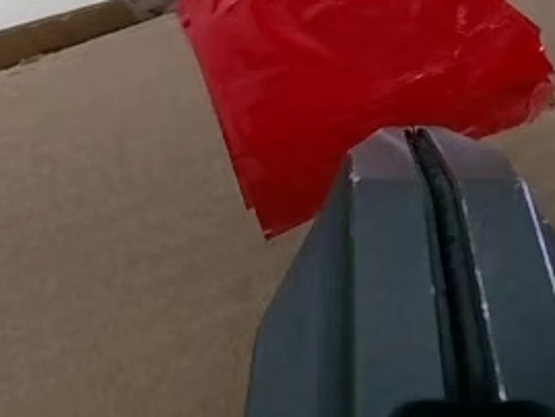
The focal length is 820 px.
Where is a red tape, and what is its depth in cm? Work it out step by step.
Position in the image: (366, 50)
Edge pixels: (218, 114), (508, 2)
Size in pixels = √((508 − 218)² + (114 − 2)²) = 311 px
Actual size ≈ 4.7 cm
Distance from the camera = focal length × actual size / size in pixels = 820 × 4.7 / 311 = 12.4 cm
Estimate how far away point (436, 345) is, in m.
0.060
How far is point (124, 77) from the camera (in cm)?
12.1
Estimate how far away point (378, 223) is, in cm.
7.0
